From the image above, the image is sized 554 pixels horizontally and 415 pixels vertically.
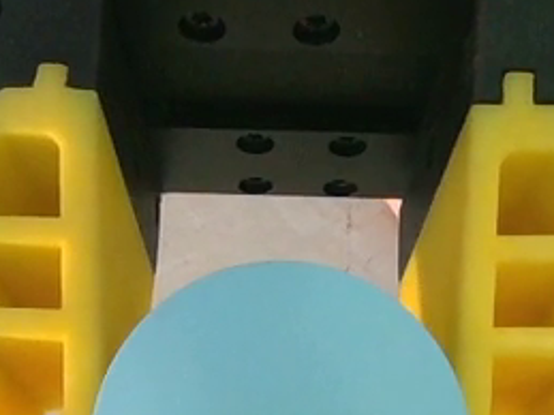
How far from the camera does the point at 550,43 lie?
9.9cm

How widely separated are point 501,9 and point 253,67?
0.127ft

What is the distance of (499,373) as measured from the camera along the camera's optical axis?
9.6 centimetres

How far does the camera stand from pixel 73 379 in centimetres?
9.4

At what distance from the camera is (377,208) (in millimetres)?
386

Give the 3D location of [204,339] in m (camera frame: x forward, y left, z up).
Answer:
(0.084, 0.007, -0.013)

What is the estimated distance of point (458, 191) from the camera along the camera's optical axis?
0.329ft

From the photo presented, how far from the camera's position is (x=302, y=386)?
0.08m

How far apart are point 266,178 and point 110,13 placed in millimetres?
51

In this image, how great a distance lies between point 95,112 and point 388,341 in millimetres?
42

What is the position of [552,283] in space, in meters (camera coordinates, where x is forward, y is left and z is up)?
(0.098, -0.032, -0.009)

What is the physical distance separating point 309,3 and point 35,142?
0.133 ft

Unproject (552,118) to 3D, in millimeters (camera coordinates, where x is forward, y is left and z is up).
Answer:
(96, -31, 10)

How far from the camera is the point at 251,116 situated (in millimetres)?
137

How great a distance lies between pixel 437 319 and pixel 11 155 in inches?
2.20

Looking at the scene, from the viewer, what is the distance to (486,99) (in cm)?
9.7

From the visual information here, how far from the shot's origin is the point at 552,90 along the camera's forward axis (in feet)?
0.32

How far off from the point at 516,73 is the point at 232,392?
48 mm
